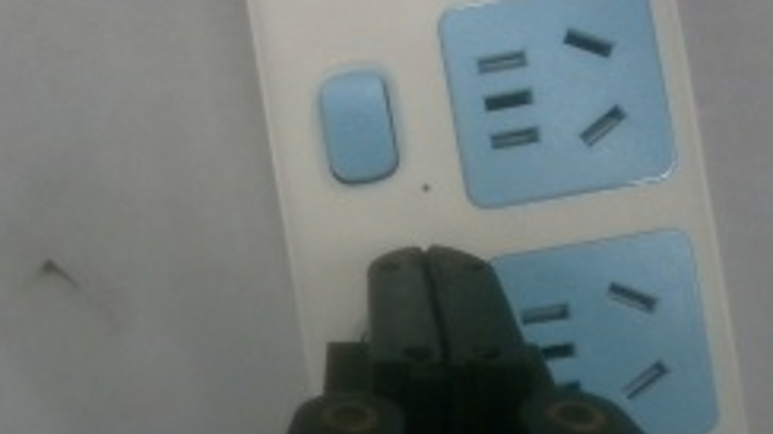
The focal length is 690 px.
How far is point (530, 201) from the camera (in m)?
0.112
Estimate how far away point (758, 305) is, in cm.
13.8
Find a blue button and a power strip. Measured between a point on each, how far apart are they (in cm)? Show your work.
Blue button: at (353, 106), depth ≈ 11.4 cm
Power strip: at (479, 99), depth ≈ 11.3 cm
Difference across the image ≈ 2.1 cm
Depth difference = 11.4 − 11.3 = 0.1 cm
Total distance = √(difference across the image² + depth difference²) = √(2.1² + 0.1²) = 2.1 cm
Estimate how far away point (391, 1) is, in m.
0.114
